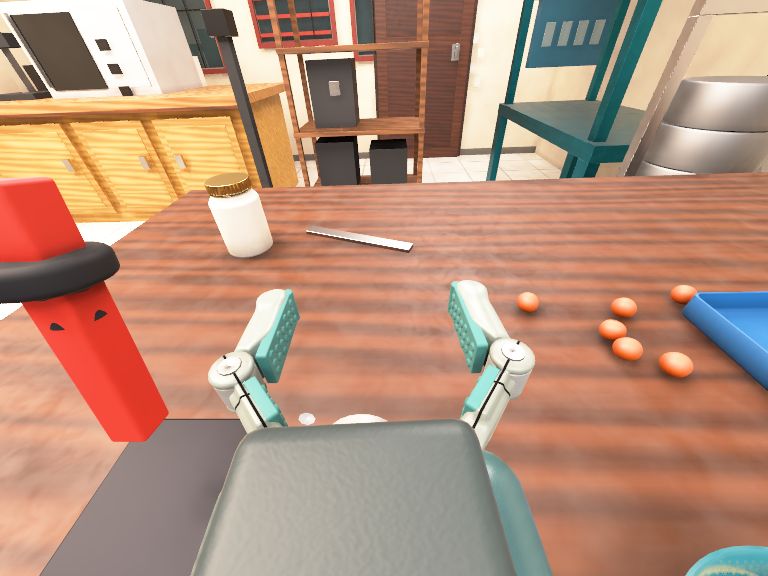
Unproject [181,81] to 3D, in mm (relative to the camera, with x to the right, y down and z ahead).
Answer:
(-1636, -1668, 2348)

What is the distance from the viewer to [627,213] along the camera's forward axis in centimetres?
60.9

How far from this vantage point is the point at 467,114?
356.2 centimetres

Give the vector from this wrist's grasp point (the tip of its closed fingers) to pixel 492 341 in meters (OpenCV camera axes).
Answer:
(0.040, 0.011, -0.026)

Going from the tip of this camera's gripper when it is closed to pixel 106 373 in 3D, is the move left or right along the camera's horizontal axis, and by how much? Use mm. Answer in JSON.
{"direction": "left", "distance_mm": 113}

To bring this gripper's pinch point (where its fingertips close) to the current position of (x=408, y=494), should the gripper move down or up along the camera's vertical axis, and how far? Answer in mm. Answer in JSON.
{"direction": "down", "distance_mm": 16}

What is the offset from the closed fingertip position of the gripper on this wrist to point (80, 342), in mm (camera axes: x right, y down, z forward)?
(-115, 15, -5)

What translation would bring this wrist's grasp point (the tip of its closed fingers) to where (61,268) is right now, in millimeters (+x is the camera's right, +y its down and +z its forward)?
(-107, -13, -20)

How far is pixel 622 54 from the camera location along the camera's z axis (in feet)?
4.111

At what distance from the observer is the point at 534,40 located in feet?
7.341

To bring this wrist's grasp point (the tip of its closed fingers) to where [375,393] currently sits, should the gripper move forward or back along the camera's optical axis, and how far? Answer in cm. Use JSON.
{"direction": "forward", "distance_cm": 18.7}

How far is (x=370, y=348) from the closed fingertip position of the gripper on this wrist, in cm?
24.4

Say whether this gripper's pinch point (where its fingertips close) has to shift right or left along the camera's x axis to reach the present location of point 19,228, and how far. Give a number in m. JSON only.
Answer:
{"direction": "left", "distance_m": 0.115}

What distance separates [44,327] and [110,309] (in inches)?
0.77

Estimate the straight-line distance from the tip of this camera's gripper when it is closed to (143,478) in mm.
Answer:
188

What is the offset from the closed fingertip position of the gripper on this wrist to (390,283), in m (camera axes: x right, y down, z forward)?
(0.015, -0.013, 0.333)

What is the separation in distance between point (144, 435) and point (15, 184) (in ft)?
0.375

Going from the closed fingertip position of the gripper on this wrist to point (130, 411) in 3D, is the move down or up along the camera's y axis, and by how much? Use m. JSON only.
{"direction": "down", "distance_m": 0.050}

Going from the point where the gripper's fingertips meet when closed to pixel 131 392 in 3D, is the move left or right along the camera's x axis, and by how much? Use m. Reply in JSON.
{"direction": "left", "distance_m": 0.111}
